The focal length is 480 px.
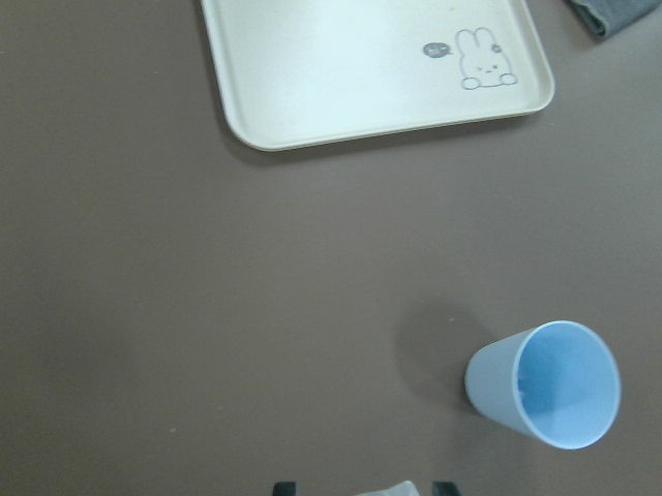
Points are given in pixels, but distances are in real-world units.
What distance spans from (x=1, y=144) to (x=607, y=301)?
1.623ft

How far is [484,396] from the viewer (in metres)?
0.342

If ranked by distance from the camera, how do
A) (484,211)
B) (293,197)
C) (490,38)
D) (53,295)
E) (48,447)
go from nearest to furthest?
(48,447)
(53,295)
(293,197)
(484,211)
(490,38)

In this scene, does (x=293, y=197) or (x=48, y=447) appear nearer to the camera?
(x=48, y=447)

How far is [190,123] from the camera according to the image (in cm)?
37.5

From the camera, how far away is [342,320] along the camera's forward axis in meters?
0.362

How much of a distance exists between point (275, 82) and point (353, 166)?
0.095 meters

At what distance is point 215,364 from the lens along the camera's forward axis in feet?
1.098

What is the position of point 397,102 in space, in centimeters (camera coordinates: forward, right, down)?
(41.8, 5.7, -12.9)

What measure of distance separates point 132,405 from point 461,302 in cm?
25.3

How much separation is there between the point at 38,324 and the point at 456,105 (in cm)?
37.2

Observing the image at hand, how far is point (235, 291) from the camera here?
350 mm

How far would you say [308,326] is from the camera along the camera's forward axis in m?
0.355

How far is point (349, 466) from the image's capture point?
33.7cm

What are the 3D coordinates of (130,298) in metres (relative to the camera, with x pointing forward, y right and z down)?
(0.333, -0.139, 0.033)

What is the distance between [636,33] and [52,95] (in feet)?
1.848

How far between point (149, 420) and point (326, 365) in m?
0.124

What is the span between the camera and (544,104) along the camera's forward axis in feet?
1.461

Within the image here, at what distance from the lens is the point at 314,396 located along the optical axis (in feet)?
1.127

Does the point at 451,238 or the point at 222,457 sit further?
the point at 451,238

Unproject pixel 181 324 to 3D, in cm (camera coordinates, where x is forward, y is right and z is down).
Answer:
(33.6, -10.5, 5.2)

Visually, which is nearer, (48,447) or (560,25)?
(48,447)

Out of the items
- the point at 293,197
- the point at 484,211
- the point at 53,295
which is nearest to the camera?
the point at 53,295
